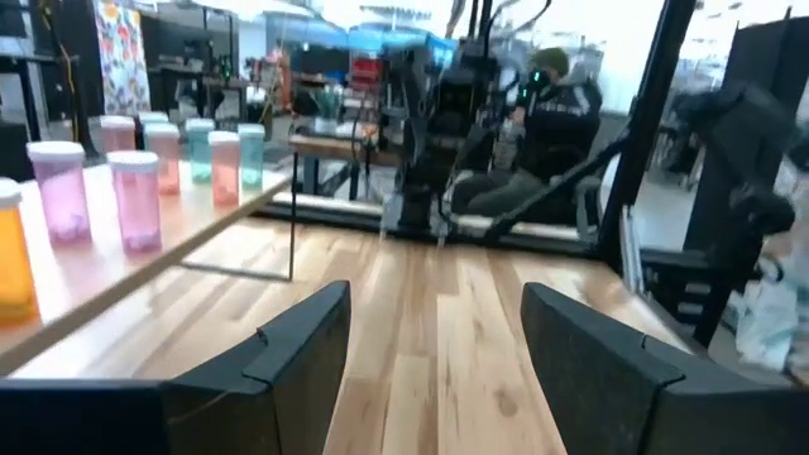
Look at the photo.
tool tip to the pink bottle located at (x=57, y=157) - 25.7 cm.
finger-to-orange medicine bottle located at (x=20, y=279) gap - 19.4 cm.
